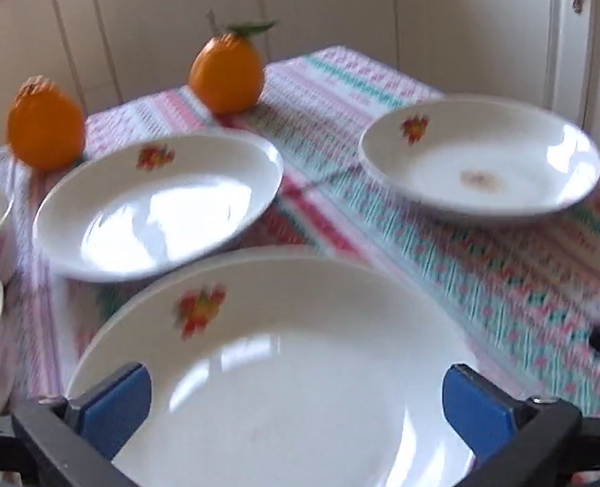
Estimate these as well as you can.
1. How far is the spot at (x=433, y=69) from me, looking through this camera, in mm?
1251 mm
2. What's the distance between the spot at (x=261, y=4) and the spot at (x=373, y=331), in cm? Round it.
109 cm
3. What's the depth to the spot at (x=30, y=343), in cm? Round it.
29 cm
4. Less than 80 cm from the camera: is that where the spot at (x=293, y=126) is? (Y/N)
Y
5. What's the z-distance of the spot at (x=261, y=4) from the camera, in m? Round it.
1.13 m
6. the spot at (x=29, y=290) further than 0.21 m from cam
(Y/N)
Y
